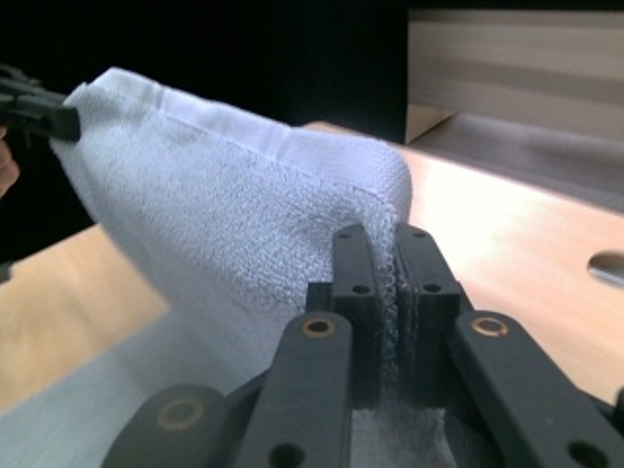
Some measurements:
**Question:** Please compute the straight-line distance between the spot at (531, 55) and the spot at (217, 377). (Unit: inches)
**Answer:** Roughly 56 in

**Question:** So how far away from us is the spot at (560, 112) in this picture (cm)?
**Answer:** Roughly 136 cm

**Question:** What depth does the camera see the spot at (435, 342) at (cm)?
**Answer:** Roughly 8 cm

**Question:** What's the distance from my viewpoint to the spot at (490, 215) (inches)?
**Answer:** Roughly 18 in

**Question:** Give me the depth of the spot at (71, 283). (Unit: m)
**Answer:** Roughly 0.52 m

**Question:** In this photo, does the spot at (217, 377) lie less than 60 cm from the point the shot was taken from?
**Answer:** Yes

